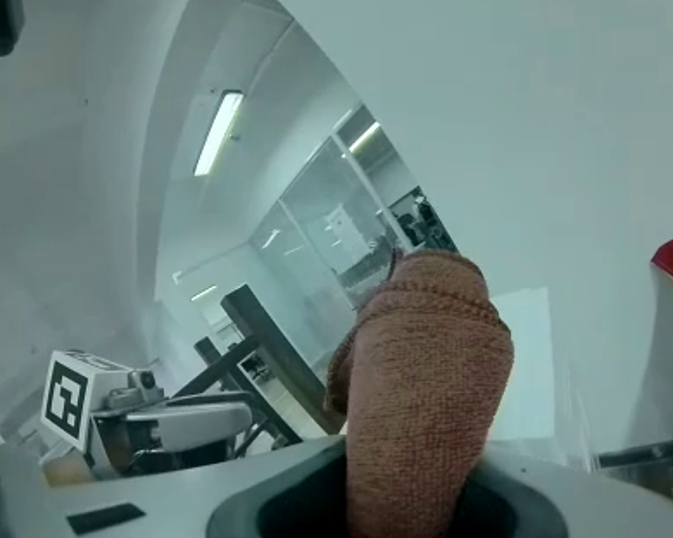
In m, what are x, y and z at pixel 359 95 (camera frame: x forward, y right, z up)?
(0.559, 0.040, 0.401)

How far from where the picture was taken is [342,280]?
11.721ft

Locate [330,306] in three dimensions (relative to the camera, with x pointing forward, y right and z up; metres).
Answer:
(3.934, -0.098, -0.556)

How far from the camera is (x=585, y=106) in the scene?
301mm

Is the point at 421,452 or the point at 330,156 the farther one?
the point at 330,156

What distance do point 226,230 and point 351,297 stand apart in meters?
2.365

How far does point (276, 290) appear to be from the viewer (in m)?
4.583

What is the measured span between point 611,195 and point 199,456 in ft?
2.350

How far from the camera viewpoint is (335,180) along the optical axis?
9.990 ft

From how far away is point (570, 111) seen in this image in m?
0.322

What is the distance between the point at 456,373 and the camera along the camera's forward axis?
0.206ft

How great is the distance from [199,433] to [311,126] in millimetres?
3219

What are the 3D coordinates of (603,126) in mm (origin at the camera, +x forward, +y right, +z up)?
(292, 444, 277)

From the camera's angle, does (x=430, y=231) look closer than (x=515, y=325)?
No

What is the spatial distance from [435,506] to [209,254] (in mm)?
4453

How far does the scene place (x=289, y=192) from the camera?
353.1 cm

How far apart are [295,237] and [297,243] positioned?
101 millimetres

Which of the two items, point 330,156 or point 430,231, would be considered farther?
point 430,231

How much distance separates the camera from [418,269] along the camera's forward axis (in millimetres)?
91

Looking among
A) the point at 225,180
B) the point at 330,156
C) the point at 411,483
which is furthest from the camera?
the point at 225,180

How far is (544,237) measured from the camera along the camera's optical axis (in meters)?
0.424

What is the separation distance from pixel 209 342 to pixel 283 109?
2667 mm

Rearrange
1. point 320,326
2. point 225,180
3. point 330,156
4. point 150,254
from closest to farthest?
point 150,254 < point 330,156 < point 225,180 < point 320,326
